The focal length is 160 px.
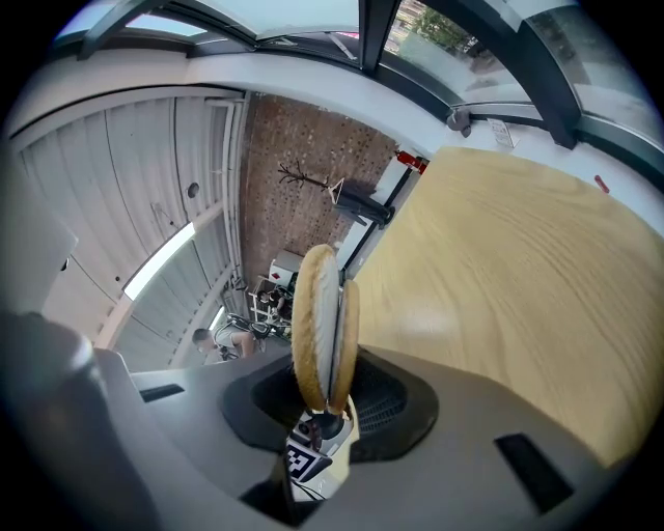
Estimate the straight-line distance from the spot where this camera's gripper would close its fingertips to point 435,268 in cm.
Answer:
22.5

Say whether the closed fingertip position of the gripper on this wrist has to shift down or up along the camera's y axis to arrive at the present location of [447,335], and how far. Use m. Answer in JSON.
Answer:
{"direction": "down", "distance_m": 0.036}

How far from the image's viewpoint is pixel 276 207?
2.763 m

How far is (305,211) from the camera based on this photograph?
2.749 m

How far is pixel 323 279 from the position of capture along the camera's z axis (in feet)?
0.289

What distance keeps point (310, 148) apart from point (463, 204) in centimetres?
248.5

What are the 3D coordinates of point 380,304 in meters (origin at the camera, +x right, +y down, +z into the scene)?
(0.114, 0.090, 0.371)

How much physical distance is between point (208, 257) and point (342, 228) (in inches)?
115.83

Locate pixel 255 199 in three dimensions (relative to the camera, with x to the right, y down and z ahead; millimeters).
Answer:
(-1486, -1300, 2683)

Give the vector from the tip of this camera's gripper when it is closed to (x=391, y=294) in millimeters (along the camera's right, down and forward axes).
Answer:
(137, 6, 232)

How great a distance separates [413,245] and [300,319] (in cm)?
31.2

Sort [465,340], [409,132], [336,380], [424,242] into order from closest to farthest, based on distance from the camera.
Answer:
[336,380] < [465,340] < [424,242] < [409,132]

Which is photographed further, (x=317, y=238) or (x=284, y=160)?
(x=317, y=238)

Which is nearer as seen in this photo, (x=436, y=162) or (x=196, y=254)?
(x=436, y=162)

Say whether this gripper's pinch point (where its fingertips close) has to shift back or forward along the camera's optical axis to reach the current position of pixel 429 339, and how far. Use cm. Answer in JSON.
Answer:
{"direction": "forward", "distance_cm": 9.1}

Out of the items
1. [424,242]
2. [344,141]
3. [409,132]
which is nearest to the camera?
[424,242]

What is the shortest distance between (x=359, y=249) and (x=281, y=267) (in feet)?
5.324

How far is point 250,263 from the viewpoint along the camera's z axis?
3.991 metres

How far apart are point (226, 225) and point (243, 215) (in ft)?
1.510

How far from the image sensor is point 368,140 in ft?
5.905

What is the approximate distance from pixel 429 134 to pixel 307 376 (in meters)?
1.480

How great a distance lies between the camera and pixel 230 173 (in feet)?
6.715

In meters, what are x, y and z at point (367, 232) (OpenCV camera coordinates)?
(0.641, -0.658, 2.884)

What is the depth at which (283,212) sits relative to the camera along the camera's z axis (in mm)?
2814

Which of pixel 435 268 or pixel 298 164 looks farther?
pixel 298 164

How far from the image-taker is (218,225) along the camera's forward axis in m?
2.867

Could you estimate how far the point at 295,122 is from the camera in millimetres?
1720
